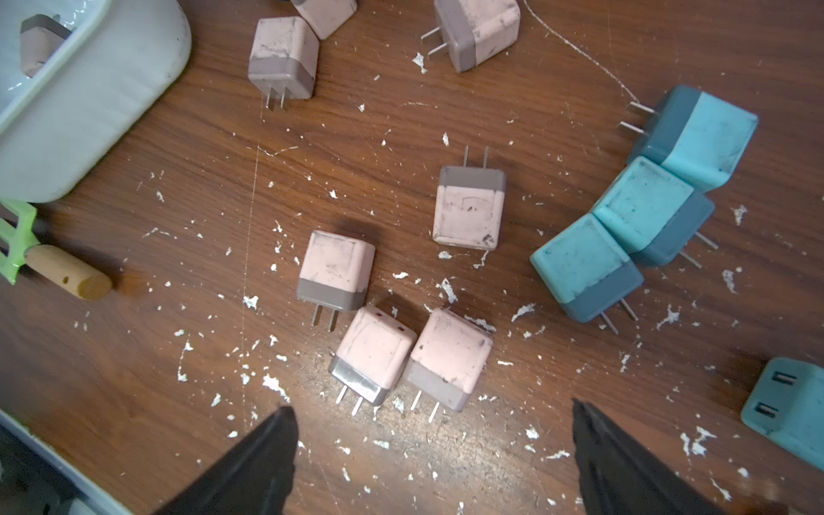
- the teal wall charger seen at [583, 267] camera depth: 16.1 cm
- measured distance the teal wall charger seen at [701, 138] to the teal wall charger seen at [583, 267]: 8.9 cm
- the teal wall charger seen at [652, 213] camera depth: 15.7 cm
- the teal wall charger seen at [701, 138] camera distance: 15.5 cm
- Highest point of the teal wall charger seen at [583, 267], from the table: 2.8 cm
